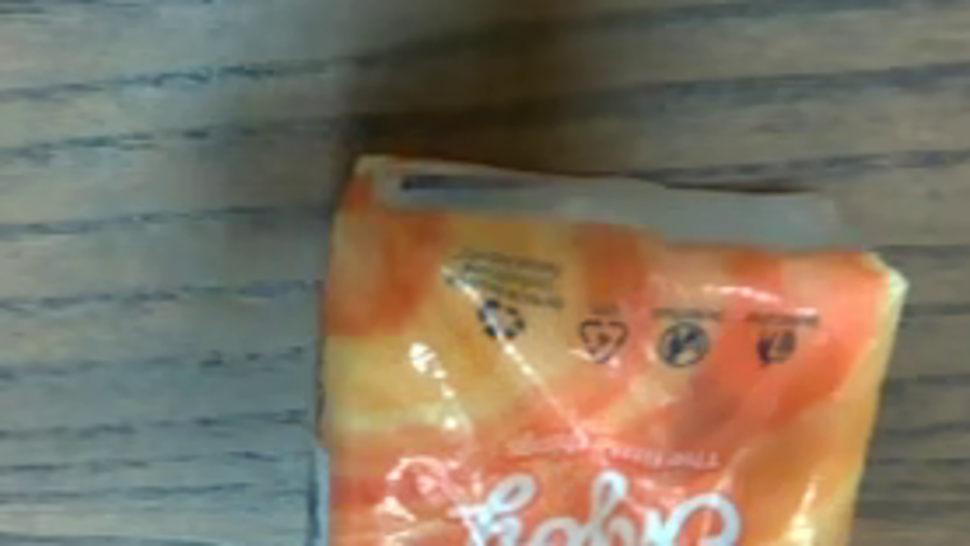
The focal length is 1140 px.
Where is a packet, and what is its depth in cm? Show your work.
Position in the image: (607, 341)
Edge pixels: (319, 494), (842, 543)
Apparent size = √((842 - 319)² + (543 - 494)²) = 525 px
Actual size ≈ 5.2 cm
Distance = focal length × actual size / apparent size = 1140 × 5.2 / 525 = 11.3 cm
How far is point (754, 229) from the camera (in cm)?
11.1
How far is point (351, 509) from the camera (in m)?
0.108
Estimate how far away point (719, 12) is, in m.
0.119
